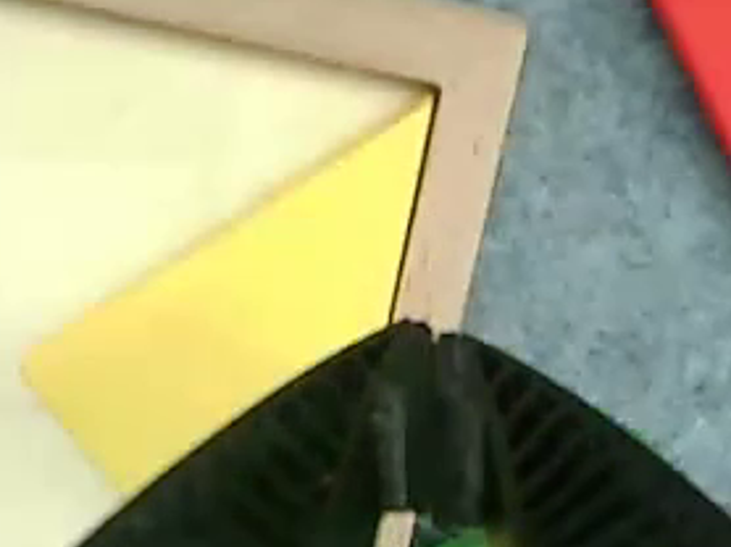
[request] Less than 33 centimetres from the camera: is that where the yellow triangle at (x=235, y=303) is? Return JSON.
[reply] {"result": true}
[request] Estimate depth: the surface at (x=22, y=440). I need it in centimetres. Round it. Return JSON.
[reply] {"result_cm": 19}
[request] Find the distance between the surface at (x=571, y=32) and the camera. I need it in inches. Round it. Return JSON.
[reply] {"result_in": 6}
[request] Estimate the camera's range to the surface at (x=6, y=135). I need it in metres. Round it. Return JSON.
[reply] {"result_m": 0.17}
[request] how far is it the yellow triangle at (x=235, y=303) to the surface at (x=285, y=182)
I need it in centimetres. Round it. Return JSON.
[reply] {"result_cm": 2}
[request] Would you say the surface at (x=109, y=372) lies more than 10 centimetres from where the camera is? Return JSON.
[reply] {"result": true}
